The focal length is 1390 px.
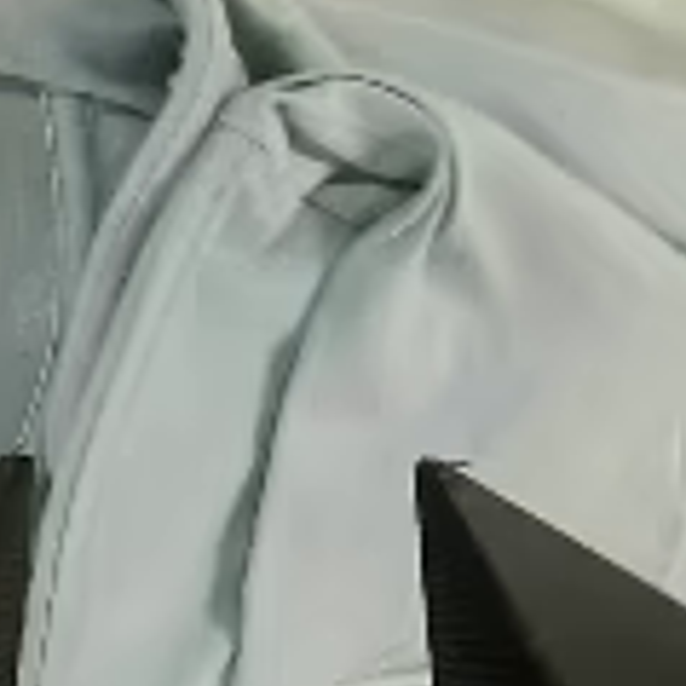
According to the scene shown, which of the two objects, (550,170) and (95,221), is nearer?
(95,221)

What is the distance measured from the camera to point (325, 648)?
14.51 inches

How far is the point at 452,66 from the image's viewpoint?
0.334 metres

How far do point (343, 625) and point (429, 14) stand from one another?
160 mm

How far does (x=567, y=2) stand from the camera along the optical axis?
349mm

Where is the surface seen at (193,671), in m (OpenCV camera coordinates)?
(-0.037, 0.082, 0.347)

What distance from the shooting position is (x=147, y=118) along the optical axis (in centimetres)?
28.6

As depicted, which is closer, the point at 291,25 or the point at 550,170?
the point at 291,25

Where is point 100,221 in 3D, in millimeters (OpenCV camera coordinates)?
(-51, -25, 287)

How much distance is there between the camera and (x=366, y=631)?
37.6 cm

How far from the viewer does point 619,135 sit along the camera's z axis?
0.377m

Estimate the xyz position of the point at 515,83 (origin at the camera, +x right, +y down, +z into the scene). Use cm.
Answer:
(4.3, -6.5, 34.8)

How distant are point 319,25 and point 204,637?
0.499 feet

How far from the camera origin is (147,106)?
0.283m

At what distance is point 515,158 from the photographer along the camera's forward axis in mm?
354

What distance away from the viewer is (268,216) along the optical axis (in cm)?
31.0

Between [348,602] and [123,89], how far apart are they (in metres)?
0.158

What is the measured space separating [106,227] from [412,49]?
88mm

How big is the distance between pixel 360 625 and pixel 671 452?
0.128 m

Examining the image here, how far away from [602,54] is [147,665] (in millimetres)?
194
